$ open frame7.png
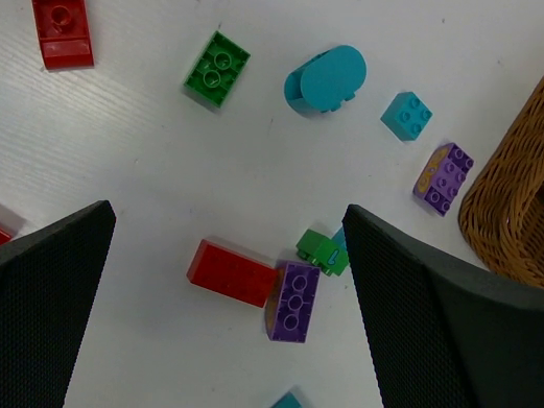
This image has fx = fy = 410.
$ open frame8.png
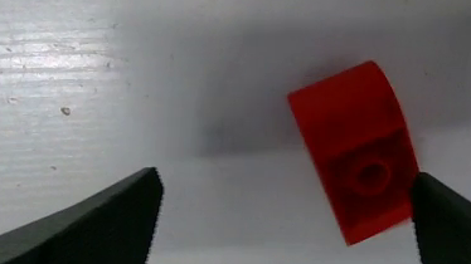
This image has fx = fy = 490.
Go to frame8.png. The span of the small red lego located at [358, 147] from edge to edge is 1.3 inches.
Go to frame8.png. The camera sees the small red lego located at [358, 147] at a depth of 6.1 inches.
